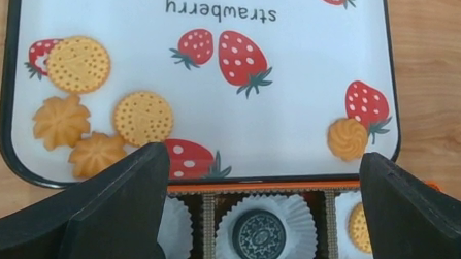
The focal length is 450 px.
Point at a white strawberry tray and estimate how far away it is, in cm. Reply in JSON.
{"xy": [282, 67], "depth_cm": 43.1}
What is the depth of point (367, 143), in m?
0.446
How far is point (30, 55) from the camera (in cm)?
35.6
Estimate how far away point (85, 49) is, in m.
0.366
